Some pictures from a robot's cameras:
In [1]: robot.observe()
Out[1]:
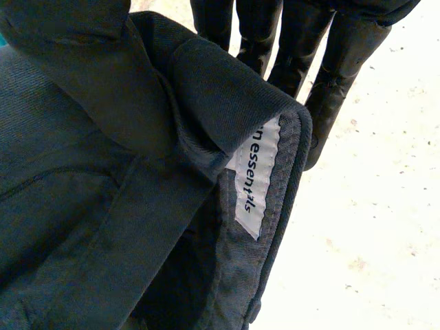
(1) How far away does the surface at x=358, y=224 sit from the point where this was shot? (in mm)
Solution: about 584 millimeters
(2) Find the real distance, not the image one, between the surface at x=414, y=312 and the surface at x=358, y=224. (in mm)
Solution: about 198 millimeters
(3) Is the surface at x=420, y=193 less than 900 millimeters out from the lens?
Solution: yes
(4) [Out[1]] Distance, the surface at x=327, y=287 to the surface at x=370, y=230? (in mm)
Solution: about 159 millimeters
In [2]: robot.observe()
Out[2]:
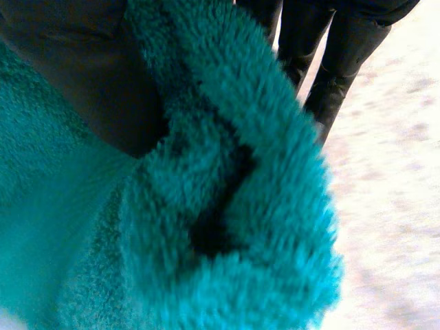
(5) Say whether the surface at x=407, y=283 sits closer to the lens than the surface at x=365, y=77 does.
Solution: yes
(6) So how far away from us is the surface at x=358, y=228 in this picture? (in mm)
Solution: about 472 millimeters
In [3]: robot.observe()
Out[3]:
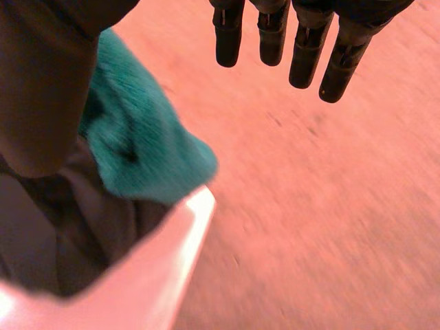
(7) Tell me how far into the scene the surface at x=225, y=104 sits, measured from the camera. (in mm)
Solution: about 581 millimeters
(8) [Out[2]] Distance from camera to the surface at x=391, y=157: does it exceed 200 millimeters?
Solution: yes
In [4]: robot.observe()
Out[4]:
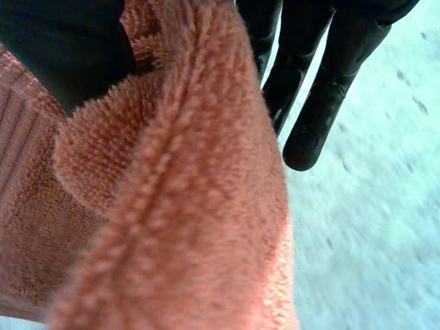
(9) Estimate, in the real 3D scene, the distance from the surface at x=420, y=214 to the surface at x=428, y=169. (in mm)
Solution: about 91 millimeters
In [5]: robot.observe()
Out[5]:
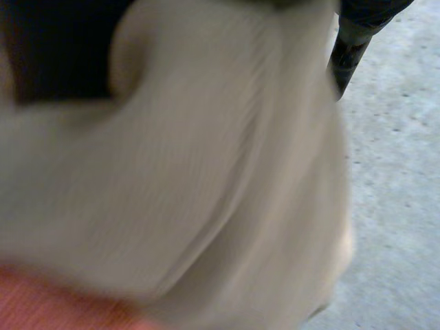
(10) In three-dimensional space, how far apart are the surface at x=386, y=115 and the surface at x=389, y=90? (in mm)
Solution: about 50 millimeters
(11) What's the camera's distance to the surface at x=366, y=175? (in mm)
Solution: about 514 millimeters
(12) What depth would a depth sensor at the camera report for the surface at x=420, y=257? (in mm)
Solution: about 485 millimeters
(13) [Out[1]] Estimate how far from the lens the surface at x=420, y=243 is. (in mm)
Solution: about 542 millimeters
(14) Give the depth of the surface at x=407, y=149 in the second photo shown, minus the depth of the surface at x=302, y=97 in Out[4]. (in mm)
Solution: -76 millimeters
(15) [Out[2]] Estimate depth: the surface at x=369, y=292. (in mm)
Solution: about 449 millimeters
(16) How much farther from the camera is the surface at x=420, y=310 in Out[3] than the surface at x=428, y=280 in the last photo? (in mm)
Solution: 124 millimeters
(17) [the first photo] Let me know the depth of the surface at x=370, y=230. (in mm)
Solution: about 576 millimeters
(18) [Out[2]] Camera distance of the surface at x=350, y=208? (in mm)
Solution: about 483 millimeters
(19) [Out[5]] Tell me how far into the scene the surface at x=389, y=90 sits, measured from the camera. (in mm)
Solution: about 533 millimeters
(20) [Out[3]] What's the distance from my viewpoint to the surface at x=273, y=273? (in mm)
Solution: about 630 millimeters
